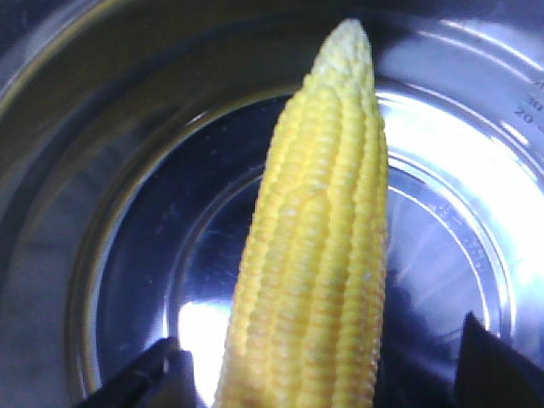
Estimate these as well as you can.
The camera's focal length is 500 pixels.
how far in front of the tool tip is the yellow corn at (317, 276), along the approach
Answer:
Approximately 0.016 m.
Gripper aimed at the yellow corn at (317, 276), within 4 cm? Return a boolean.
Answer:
True
